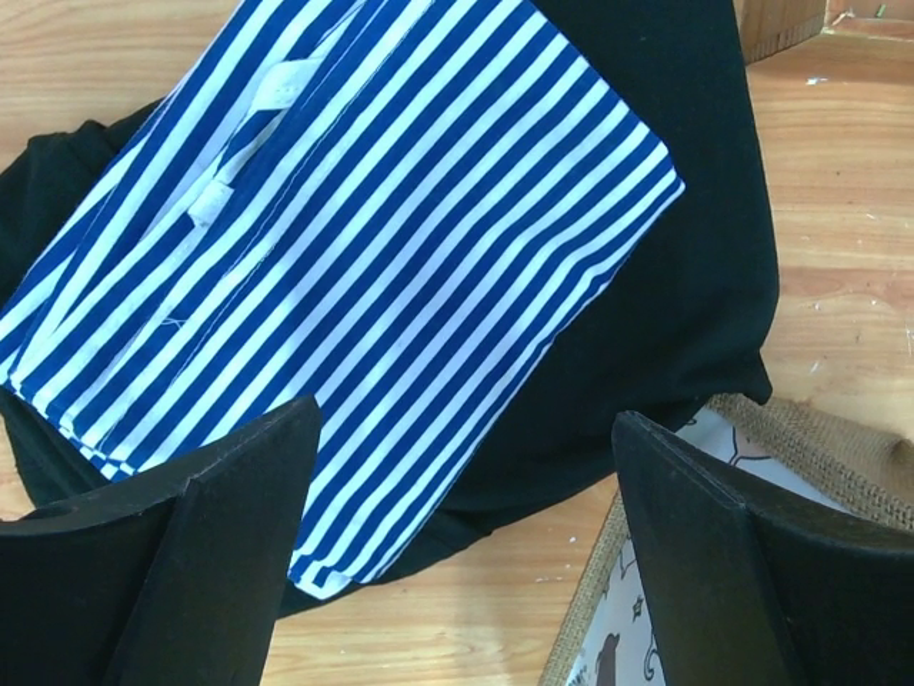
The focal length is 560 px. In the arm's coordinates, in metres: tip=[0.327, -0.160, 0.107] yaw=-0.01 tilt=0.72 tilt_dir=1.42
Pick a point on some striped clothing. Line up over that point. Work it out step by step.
Striped clothing: pixel (366, 213)
Where the gripper would land: (447, 377)
Offset right in the image ≈ -0.028 m
Offset up in the image ≈ 0.055 m
Image right, in the arm's axes = (cos(yaw), sin(yaw)) = (cos(-0.01), sin(-0.01)) = (1.000, -0.010)
Image up, in the arm's axes = (-sin(yaw), cos(yaw)) = (0.010, 1.000)
Move = offset right · image right + offset up · image up = -0.028 · (1.000, -0.010) + 0.055 · (0.010, 1.000) = (-0.027, 0.055) m
New position = tip + move = (0.327, -0.160) + (-0.027, 0.055) = (0.300, -0.105) m
Length of the move = √((-0.027)² + 0.055²) = 0.061 m
Already lined up (within 0.02 m)? 0.061 ≥ 0.02, so no
